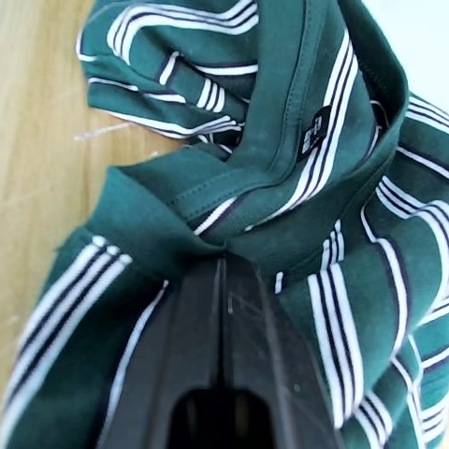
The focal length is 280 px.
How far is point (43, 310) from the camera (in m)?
0.08
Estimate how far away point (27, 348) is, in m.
0.08
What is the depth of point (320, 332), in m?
0.08
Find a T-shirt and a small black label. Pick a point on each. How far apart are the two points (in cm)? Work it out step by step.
T-shirt: at (313, 170), depth ≈ 11.1 cm
Small black label: at (315, 133), depth ≈ 11.6 cm
Offset across the image ≈ 1.7 cm
Depth offset = 11.6 − 11.1 = 0.5 cm
Total distance = √(offset across the image² + depth offset²) = √(1.7² + 0.5²) = 1.8 cm
